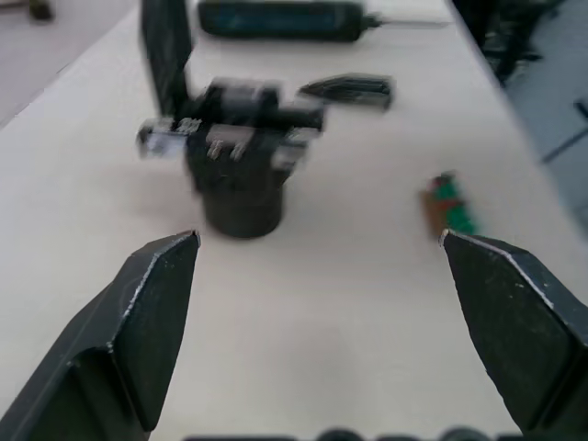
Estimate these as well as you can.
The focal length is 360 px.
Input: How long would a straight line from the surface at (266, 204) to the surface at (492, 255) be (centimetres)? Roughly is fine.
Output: Roughly 13 cm in a straight line.
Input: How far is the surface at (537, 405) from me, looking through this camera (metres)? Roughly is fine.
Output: The depth is 0.07 m.
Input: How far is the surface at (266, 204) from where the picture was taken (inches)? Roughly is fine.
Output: 8 in from the camera.
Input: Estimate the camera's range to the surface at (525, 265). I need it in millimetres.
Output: It's about 71 mm away.
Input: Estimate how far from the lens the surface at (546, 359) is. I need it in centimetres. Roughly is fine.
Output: The surface at (546, 359) sits about 6 cm away.
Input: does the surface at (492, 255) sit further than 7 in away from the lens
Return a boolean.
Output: false
